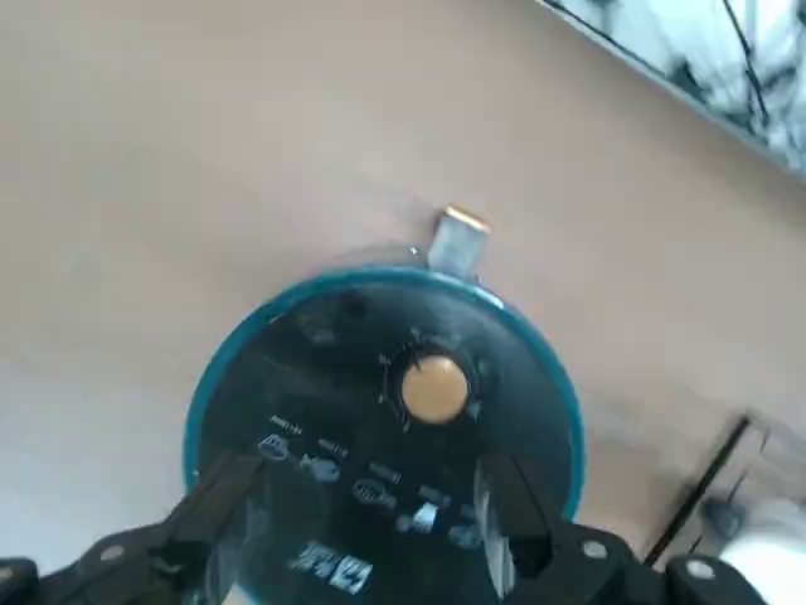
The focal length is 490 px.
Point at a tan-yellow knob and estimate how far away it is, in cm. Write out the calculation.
Location: (435, 383)
Opposite edges: (435, 356), (435, 422)
Apparent span = 422 - 356 = 66 px
True span ≈ 3.2 cm
Depth = focal length × true span / apparent span = 490 × 3.2 / 66 = 23.8 cm
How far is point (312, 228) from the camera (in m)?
0.492
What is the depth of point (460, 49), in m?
0.476
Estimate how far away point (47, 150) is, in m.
0.476
